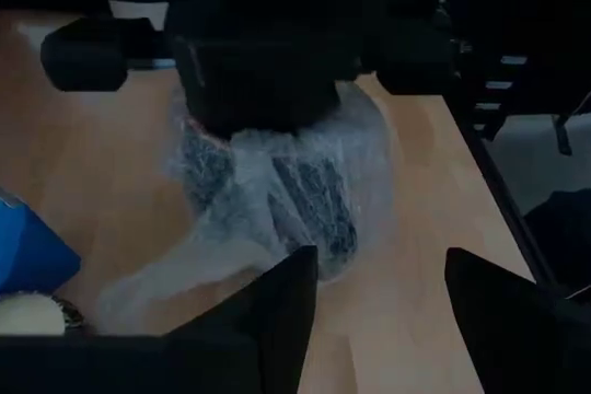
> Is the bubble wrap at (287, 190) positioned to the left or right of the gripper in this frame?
left
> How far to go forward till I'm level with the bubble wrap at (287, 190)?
6.1 centimeters
